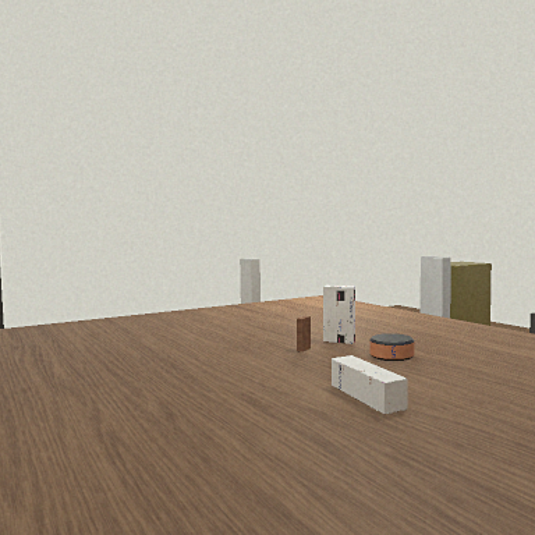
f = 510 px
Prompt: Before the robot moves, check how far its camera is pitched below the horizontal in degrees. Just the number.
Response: 5

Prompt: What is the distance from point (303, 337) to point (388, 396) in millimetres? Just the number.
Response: 356

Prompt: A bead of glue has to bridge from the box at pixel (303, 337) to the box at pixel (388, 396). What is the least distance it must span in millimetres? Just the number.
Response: 210

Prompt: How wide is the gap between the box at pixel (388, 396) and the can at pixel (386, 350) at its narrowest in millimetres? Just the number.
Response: 139

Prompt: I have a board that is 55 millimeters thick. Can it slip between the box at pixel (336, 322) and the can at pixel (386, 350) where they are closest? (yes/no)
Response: Yes.

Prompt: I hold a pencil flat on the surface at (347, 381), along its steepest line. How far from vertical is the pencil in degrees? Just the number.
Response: 0

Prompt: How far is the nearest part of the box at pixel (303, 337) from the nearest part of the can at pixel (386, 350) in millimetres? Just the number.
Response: 126

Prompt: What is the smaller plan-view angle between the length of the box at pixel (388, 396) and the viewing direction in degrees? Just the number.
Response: 22

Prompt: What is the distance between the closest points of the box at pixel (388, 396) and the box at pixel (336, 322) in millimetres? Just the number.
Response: 259

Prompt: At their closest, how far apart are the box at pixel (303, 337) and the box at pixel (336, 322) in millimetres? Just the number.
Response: 65

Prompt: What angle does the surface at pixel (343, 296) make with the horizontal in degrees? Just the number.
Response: 90

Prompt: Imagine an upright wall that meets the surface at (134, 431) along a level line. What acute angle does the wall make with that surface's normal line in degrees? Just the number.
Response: 0

